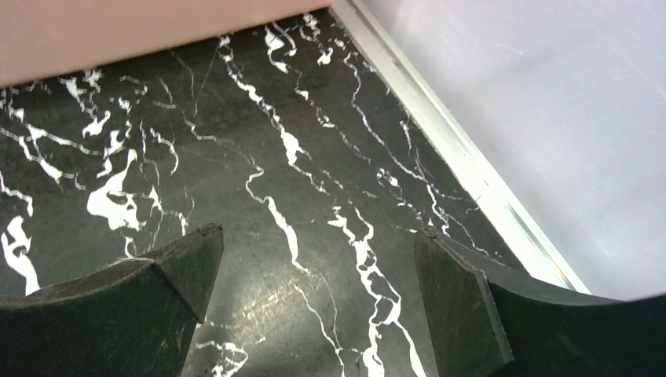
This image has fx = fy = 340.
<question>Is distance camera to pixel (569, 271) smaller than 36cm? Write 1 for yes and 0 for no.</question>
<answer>1</answer>
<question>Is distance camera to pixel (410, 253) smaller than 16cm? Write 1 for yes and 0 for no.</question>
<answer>0</answer>
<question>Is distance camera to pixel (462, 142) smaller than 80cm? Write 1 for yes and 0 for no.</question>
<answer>1</answer>
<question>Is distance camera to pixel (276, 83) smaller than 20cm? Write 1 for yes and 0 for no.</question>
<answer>0</answer>
